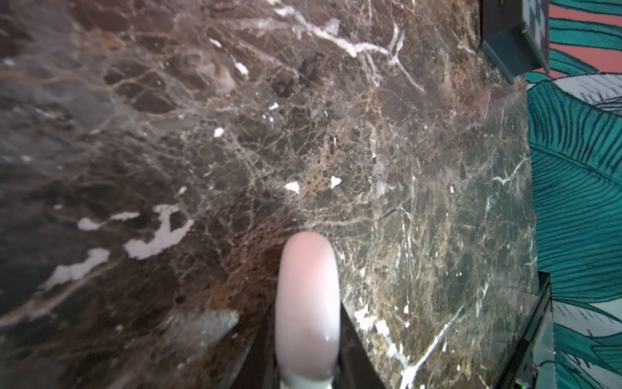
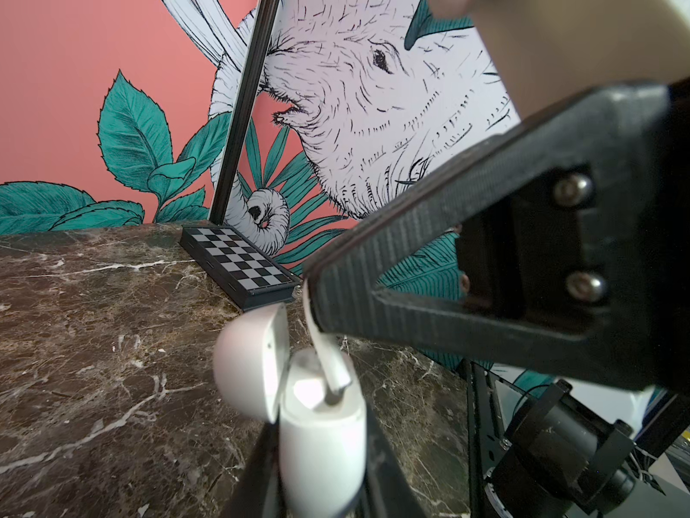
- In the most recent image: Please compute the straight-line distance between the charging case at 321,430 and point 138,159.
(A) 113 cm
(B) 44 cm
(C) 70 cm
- (C) 70 cm
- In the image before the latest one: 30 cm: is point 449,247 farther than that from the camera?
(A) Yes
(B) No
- (B) No
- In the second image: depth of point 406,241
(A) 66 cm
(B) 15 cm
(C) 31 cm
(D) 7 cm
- (D) 7 cm
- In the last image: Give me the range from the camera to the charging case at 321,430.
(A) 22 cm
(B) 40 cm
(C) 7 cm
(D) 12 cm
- (C) 7 cm
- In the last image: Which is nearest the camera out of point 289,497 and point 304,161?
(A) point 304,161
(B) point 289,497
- (B) point 289,497
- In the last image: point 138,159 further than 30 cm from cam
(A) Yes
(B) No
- (A) Yes
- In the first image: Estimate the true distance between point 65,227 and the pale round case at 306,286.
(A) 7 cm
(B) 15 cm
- (A) 7 cm
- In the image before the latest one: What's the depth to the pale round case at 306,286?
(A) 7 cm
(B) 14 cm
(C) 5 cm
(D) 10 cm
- (A) 7 cm
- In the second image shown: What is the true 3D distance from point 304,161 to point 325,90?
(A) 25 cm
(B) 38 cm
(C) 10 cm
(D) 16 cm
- (D) 16 cm
